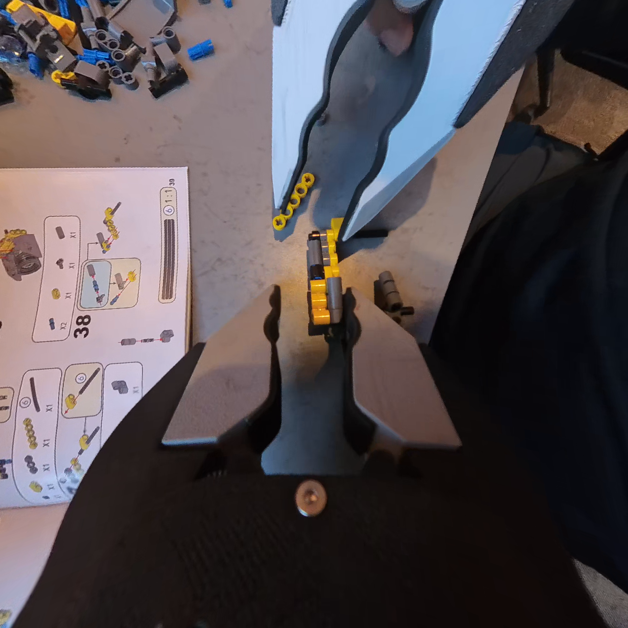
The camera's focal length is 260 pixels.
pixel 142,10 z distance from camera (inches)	6.2
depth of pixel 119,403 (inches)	5.2
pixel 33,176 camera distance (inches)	5.9
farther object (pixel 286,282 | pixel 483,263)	pixel 483,263
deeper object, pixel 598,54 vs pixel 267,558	pixel 598,54
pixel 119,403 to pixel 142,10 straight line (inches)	9.0
